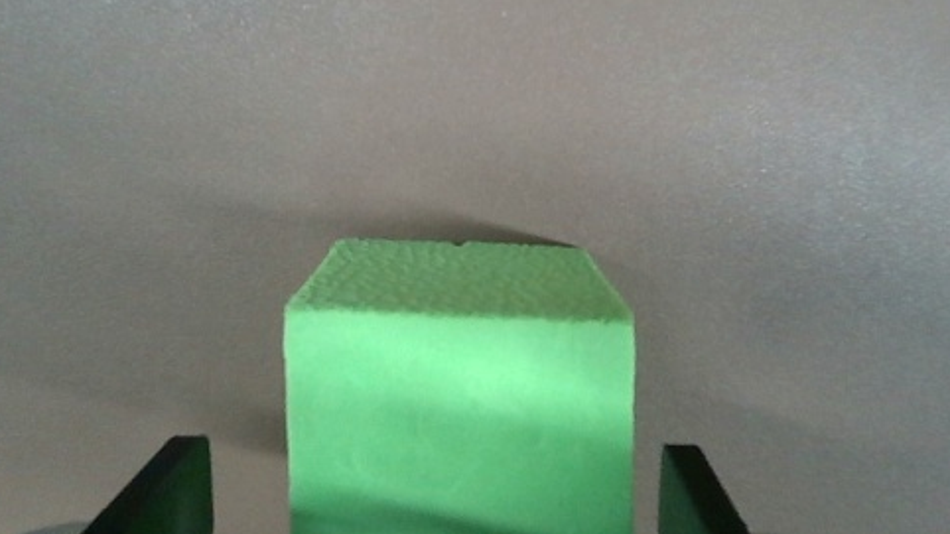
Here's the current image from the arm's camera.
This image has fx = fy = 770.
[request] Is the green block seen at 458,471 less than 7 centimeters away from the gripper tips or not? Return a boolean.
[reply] true
